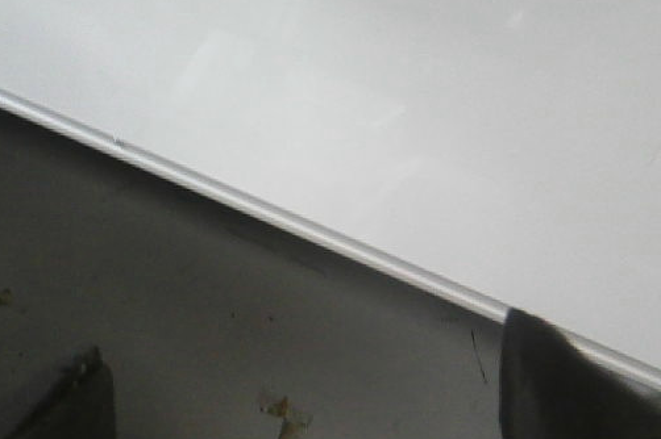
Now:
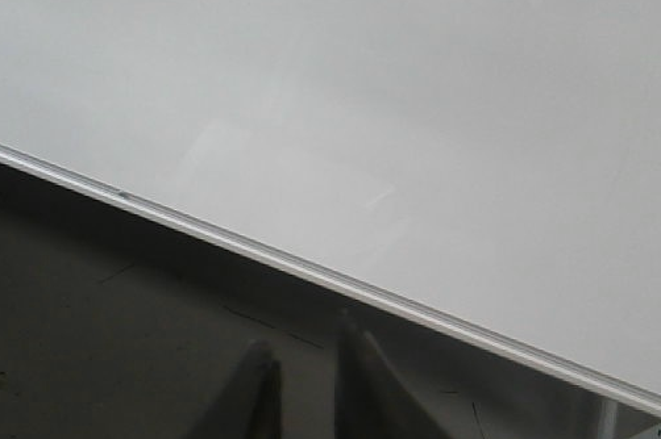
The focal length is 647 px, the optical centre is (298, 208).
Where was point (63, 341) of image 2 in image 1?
[66, 259]
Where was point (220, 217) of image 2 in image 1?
[223, 175]
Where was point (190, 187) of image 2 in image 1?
[190, 142]
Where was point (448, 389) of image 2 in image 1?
[448, 317]
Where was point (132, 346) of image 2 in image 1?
[134, 266]
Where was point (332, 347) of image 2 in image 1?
[335, 273]
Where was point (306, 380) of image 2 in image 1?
[307, 305]
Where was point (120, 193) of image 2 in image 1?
[116, 144]
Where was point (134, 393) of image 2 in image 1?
[138, 313]
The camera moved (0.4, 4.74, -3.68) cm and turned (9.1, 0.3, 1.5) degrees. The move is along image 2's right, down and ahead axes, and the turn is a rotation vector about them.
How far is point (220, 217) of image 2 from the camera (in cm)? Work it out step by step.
Same point in image 1: (223, 175)
Lens distortion: small
With the camera's turn undone = (223, 175) rotated by (-9.1, -0.3, -1.5) degrees = (220, 280)
Parallax in y = 280 - 217 = 63 px
Pixels from centre = 280 - 208 = 72 px
Depth = (focal length * move down - pixels from centre * move ahead) / parallax = (647 * 4.74 - 72 * (-3.68)) / 63 = (3066.78 - (-264.96)) / 63 = 3331.74 / 63 = 52.9 cm
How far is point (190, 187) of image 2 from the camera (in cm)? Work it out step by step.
Same point in image 1: (190, 142)
Lens distortion: small
With the camera's turn undone = (190, 142) rotated by (-9.1, -0.3, -1.5) degrees = (187, 248)
Parallax in y = 248 - 187 = 61 px
Pixels from centre = 248 - 208 = 40 px
Depth = (focal length * move down - pixels from centre * move ahead) / parallax = (647 * 4.74 - 40 * (-3.68)) / 61 = (3066.78 - (-147.2)) / 61 = 3213.98 / 61 = 52.7 cm
